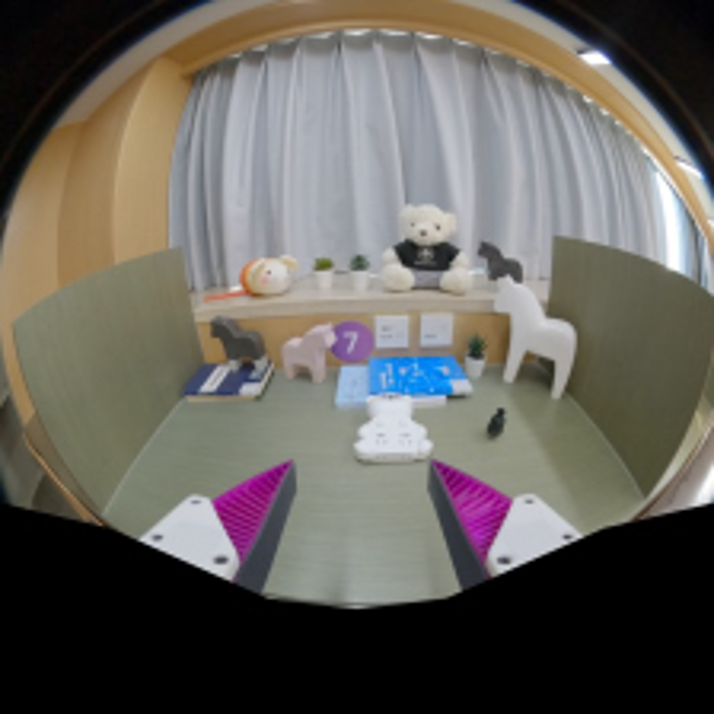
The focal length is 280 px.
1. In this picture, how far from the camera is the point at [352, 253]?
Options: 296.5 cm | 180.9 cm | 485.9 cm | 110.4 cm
110.4 cm
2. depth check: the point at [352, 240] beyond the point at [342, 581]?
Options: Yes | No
Yes
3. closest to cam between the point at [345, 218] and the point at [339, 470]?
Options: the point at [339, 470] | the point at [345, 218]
the point at [339, 470]
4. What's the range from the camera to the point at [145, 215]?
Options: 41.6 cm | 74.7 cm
74.7 cm
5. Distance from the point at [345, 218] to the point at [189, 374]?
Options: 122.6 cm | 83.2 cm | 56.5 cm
83.2 cm
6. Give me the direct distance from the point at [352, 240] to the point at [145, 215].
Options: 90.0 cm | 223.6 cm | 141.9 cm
90.0 cm
